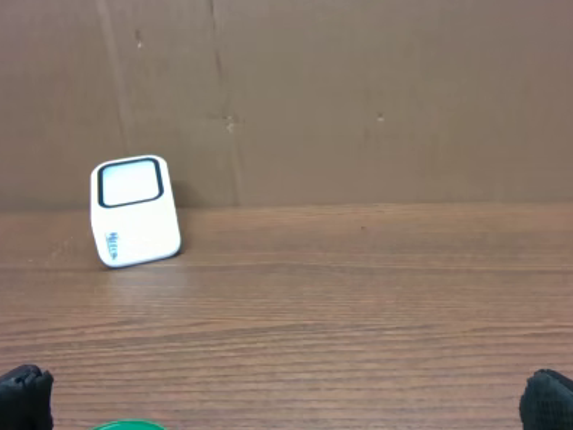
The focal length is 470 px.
The spot at (485, 76) from the spot at (398, 13), distance (inches)? 4.9 in
What's the distance from my viewpoint to the spot at (398, 13) (inches)? 20.6 in
What is the depth value of the spot at (485, 76) (inches)? 21.1 in
From this vantage point, how far off is the spot at (322, 9) (inches)? 21.1 in
